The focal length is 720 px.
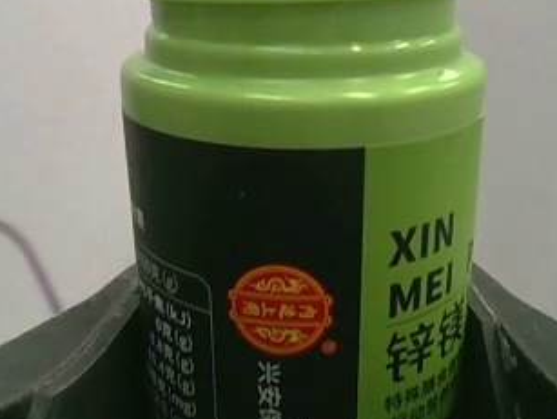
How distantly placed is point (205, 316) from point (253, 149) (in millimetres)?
24

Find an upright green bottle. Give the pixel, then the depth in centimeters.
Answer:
(305, 247), 8.4 centimeters

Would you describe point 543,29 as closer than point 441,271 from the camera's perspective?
No

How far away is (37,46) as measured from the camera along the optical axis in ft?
2.453

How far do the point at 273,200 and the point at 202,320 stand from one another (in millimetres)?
20

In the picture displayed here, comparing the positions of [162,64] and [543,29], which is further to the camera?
[543,29]

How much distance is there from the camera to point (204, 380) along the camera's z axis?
94 millimetres

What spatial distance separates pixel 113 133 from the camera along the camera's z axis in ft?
2.697

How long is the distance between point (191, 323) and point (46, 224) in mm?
810

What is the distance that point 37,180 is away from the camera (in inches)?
32.65

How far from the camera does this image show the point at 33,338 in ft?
0.313

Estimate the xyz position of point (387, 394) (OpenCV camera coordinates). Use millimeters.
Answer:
(14, 24, 93)

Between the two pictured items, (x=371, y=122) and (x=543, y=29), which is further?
(x=543, y=29)

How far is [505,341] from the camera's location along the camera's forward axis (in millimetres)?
92

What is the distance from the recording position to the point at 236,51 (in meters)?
0.080

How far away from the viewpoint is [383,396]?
9.3 cm

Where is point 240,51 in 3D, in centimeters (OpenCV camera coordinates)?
(-0.4, -1.8, 8.0)

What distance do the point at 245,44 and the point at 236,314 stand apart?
0.033 metres
